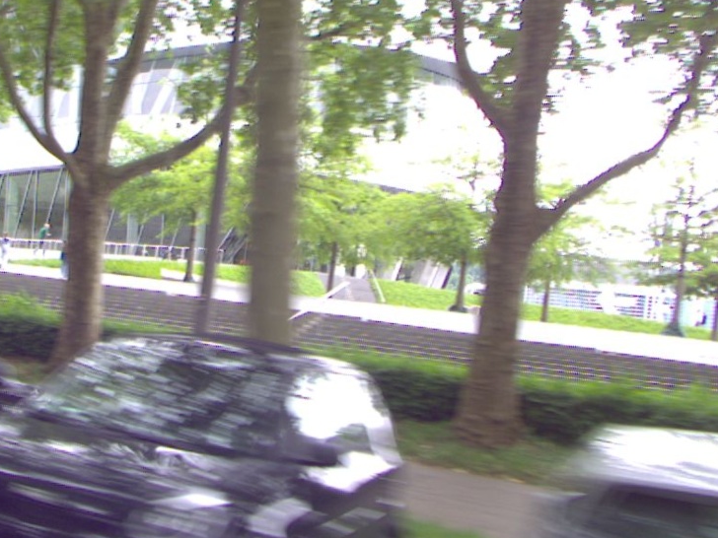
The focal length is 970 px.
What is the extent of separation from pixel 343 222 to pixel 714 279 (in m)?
18.3

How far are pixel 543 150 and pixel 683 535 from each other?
38.8ft

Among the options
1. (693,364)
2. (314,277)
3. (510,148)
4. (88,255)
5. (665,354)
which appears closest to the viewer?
(510,148)

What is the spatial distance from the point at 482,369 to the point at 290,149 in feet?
23.3

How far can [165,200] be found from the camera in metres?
43.4

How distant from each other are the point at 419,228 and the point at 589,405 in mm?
26842

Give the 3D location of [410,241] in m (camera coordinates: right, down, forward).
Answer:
(1.92, -1.00, 40.11)

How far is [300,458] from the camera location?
14.2 feet

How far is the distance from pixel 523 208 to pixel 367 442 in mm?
8785

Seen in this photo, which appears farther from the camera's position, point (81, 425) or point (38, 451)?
point (81, 425)

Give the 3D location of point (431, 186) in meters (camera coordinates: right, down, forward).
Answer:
(2.46, -2.86, 36.68)

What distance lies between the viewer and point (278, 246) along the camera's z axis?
24.7ft

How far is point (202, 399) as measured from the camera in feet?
19.2

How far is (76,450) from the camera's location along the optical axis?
4022 mm

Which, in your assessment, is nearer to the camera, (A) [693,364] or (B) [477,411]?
(B) [477,411]

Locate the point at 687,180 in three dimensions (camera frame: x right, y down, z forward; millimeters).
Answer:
(9971, -2586, 33165)

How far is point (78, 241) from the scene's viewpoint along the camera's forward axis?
53.9 feet

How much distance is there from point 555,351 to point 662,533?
23.3 meters

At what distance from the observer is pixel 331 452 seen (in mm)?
4351

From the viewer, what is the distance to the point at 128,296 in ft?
100

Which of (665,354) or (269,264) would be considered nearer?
(269,264)

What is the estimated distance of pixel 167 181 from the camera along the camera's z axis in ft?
146

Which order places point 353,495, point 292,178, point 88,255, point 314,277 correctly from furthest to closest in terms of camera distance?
point 314,277
point 88,255
point 292,178
point 353,495
